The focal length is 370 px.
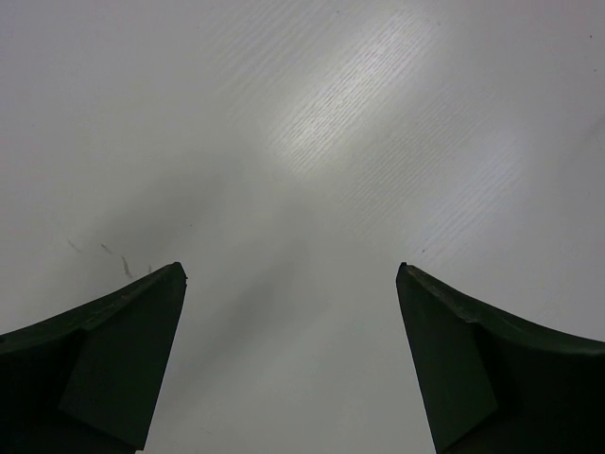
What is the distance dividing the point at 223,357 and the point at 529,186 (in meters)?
0.290

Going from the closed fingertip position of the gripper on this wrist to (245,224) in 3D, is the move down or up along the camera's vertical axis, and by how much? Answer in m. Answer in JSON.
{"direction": "up", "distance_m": 0.021}

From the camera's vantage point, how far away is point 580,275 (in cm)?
32.9

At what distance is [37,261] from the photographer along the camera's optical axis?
26.8 centimetres

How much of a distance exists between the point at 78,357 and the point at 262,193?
208 mm

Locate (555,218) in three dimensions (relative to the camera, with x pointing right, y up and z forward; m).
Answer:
(0.215, 0.007, 0.317)

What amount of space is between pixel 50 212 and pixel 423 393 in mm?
272

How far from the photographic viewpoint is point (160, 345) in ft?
0.409

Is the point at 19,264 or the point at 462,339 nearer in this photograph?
the point at 462,339

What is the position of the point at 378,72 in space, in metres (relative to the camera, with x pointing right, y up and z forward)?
(0.055, 0.117, 0.278)

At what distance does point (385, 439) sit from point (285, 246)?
0.200 metres

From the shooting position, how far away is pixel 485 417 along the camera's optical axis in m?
0.079

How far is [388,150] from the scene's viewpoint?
28.8 cm

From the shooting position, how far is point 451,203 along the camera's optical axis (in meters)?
0.302

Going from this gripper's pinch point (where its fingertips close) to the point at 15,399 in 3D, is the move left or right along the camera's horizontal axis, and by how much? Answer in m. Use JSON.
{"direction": "left", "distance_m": 0.043}

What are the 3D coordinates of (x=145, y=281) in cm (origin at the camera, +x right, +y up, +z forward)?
(-5.3, -1.8, 12.1)

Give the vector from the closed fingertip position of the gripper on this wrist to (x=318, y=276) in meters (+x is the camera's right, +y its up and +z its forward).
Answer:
(0.016, -0.021, 0.148)

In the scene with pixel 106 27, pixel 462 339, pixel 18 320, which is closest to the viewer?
pixel 462 339

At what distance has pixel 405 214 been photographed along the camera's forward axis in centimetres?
29.8

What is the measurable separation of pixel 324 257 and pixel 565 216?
21.4 centimetres

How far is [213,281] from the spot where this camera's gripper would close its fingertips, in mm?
154

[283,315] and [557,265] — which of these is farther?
[557,265]

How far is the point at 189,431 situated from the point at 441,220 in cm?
27.2

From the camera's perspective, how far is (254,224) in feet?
0.931

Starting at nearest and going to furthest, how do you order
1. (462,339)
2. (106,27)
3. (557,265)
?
1. (462,339)
2. (106,27)
3. (557,265)

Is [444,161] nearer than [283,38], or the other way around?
[283,38]

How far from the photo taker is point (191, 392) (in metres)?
0.299
